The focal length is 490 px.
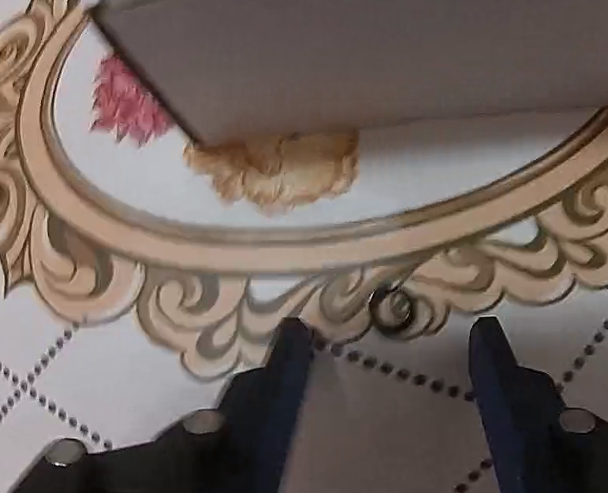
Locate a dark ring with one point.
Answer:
[391, 311]

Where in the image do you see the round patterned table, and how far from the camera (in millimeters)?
(70, 417), 140 millimeters

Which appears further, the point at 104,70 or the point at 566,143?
the point at 104,70

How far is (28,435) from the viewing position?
0.460 ft

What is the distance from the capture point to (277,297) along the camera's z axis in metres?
0.136

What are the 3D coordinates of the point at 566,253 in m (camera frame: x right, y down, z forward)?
(0.075, 0.003, 0.125)

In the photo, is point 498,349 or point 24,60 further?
point 24,60

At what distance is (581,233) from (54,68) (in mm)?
200

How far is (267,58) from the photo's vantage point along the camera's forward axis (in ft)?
0.337

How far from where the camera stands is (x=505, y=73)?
0.113 metres

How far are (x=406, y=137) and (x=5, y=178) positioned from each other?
0.492ft

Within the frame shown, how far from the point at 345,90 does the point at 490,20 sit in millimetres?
43

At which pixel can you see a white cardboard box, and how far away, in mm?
[433, 46], 100 mm

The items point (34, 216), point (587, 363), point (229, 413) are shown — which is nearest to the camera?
point (229, 413)

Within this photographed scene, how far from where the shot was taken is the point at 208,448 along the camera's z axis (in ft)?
0.250

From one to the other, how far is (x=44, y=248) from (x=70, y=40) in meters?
0.085

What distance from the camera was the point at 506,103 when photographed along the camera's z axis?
5.06 inches

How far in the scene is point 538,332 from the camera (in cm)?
12.2

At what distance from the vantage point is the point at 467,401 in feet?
0.401

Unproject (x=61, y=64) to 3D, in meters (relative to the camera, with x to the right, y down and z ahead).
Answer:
(-0.101, -0.069, 0.168)
